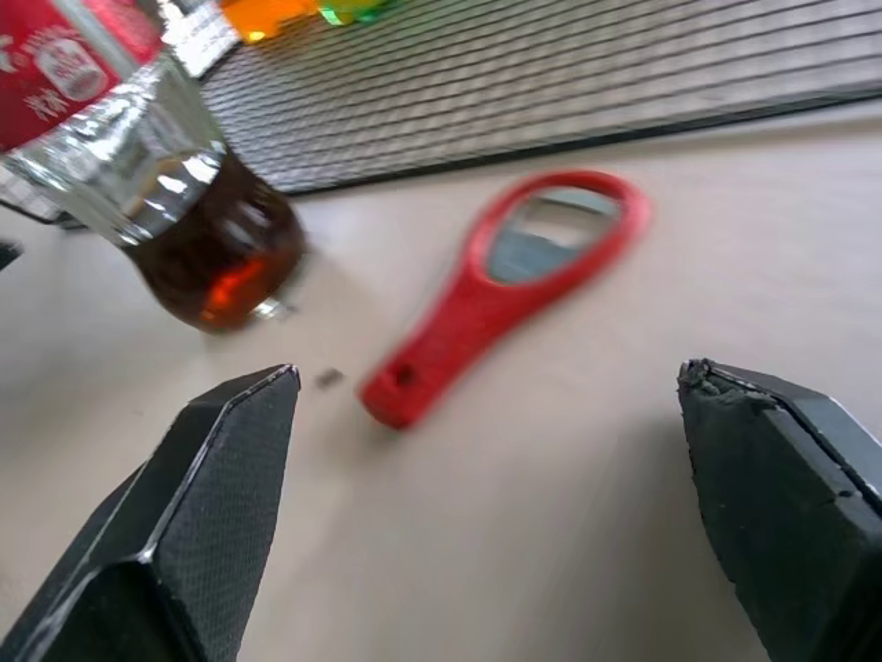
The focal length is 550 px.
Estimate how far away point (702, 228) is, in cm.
12.3
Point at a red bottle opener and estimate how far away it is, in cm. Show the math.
Location: (478, 306)
Endpoints: (364, 385), (619, 179)
Apparent size = sqrt((619 - 364)**2 + (385 - 179)**2) = 328 px
True size ~ 8.3 cm
Depth = focal length * true size / apparent size = 550 * 8.3 / 328 = 13.9 cm
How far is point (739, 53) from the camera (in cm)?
15.3
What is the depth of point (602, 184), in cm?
14.0
